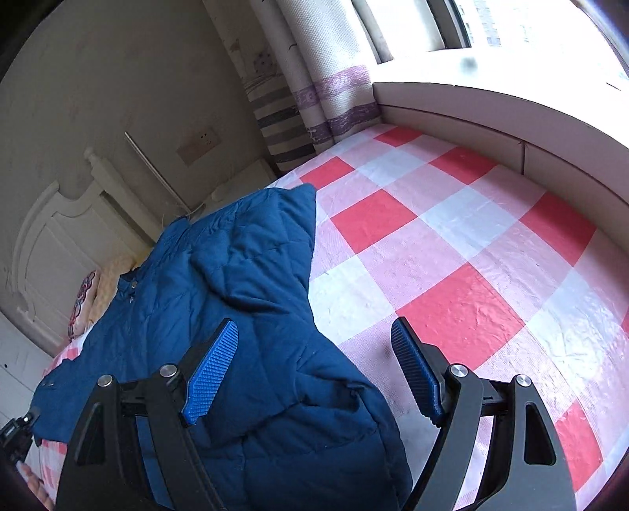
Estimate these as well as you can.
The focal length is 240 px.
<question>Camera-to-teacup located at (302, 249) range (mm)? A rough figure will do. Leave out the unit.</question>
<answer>teacup not found</answer>
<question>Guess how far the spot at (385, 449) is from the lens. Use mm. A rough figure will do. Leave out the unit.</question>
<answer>73</answer>
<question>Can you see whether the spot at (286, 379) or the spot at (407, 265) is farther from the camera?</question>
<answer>spot at (407, 265)</answer>
